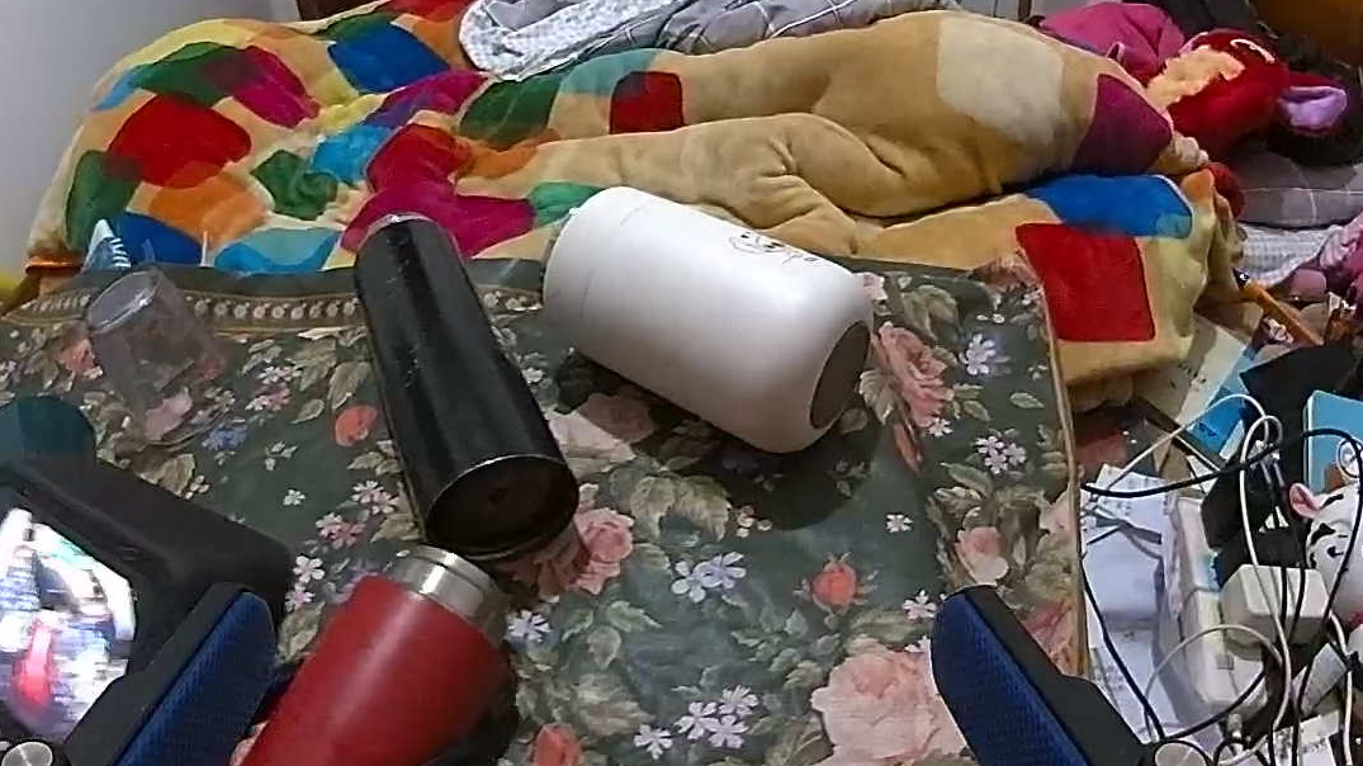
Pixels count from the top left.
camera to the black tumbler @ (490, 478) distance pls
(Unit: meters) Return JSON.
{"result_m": 0.283}
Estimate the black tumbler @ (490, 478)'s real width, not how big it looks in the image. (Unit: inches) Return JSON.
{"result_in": 2.3}
